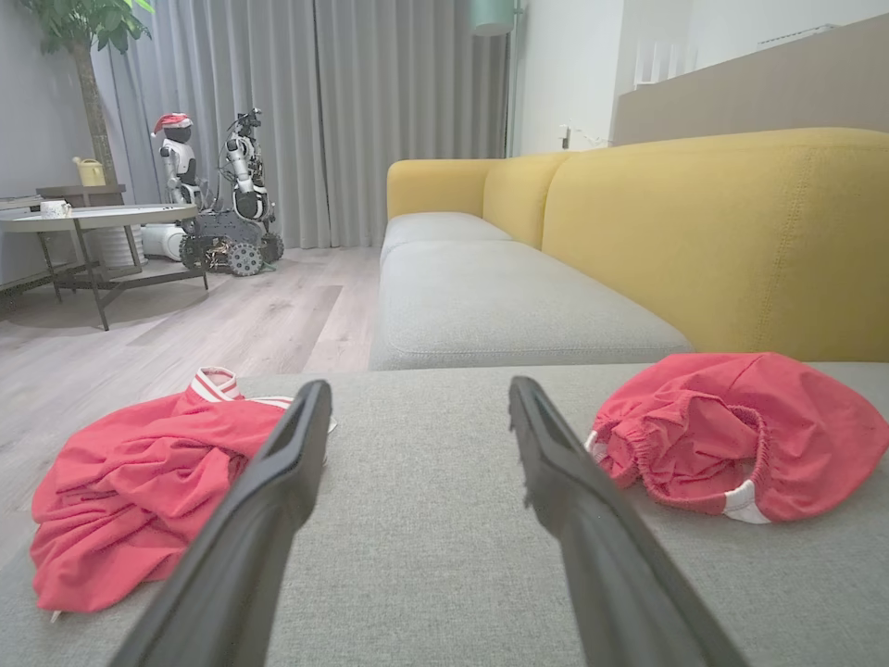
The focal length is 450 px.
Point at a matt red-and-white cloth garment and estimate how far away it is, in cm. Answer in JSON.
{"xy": [146, 469], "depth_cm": 29.6}
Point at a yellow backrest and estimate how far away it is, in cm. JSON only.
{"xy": [764, 232], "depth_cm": 67.9}
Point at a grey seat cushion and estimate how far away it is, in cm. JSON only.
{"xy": [484, 304], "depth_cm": 85.7}
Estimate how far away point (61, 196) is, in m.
2.390
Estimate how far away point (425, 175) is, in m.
2.851
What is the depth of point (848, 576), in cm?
26.5
